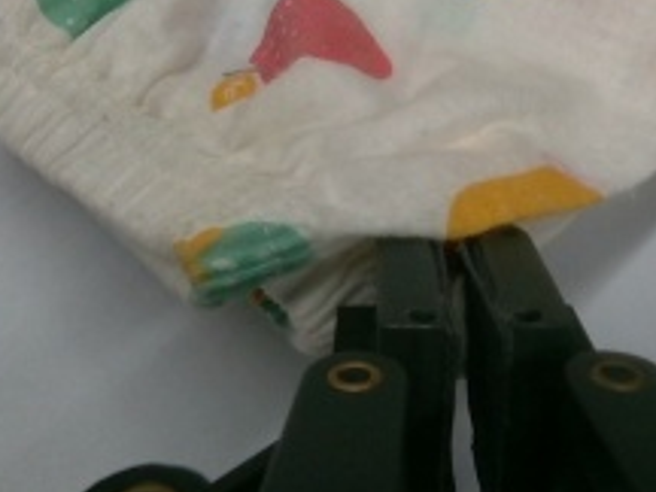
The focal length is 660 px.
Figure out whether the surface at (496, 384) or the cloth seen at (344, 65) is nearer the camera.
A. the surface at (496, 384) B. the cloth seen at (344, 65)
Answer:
A
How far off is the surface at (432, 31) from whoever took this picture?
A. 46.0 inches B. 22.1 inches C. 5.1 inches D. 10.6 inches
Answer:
C
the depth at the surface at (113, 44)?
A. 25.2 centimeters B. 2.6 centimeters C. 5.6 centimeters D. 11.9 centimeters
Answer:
D
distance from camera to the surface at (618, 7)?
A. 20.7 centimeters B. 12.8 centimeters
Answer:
B
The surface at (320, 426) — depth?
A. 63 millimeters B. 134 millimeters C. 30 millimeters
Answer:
A
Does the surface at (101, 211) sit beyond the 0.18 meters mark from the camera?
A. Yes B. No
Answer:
B
